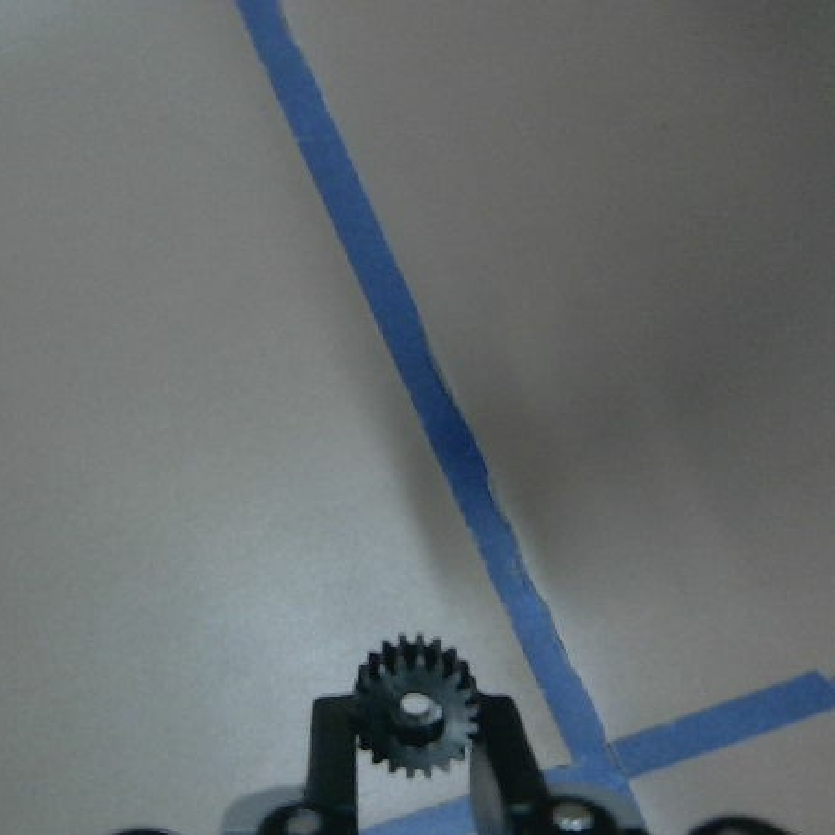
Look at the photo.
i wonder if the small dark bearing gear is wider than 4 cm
No

